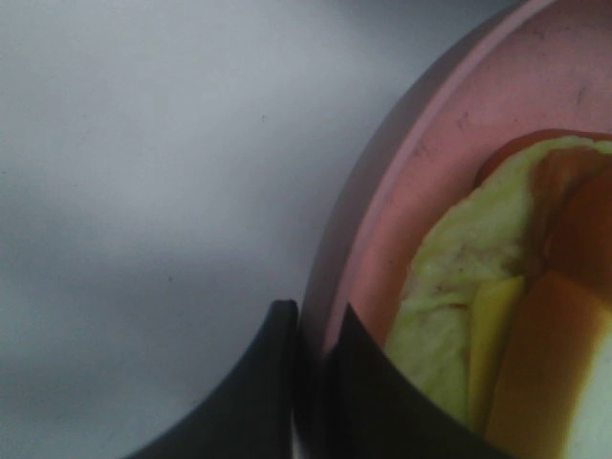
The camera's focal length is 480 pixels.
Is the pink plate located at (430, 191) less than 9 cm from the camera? No
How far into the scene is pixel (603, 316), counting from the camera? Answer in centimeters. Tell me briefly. From the lens, pixel (603, 316) is about 10.3 cm away.
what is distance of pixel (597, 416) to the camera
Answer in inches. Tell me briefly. Pixel (597, 416) appears at a camera distance of 4.1 in.
